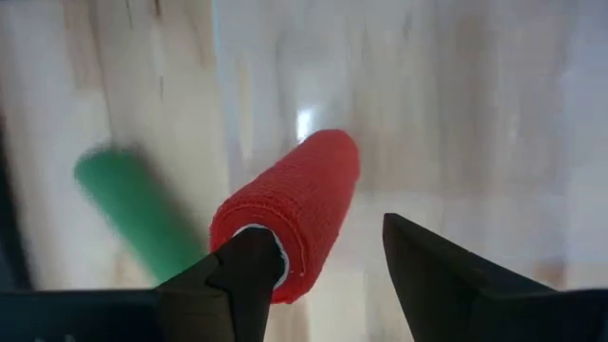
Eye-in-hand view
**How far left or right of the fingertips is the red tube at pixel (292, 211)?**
1.4 cm left

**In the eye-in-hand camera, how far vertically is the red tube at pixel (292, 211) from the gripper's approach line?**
1.2 cm up

